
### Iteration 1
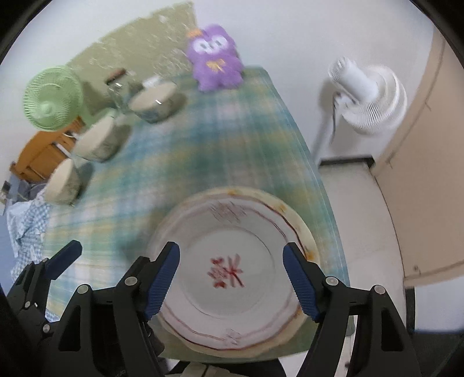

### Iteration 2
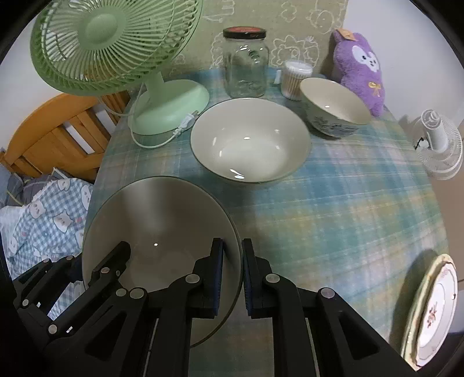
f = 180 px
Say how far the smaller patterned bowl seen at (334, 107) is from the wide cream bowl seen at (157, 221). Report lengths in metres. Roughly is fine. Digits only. 0.33
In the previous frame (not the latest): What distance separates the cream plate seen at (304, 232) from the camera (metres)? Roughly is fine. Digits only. 0.19
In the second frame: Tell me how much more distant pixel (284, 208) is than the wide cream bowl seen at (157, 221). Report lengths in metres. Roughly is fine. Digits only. 0.06
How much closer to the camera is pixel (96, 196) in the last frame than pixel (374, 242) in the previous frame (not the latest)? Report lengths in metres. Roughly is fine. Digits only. 0.59
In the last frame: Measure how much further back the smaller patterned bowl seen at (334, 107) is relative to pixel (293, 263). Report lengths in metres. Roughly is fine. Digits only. 0.07
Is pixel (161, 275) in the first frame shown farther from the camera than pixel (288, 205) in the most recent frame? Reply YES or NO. NO
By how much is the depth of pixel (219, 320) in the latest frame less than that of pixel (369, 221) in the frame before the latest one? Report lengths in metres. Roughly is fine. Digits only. 0.80
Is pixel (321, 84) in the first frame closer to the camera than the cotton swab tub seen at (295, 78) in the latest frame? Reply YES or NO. NO
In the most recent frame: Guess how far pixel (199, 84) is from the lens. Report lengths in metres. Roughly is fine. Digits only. 0.32
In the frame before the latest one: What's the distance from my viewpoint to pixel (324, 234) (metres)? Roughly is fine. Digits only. 0.23
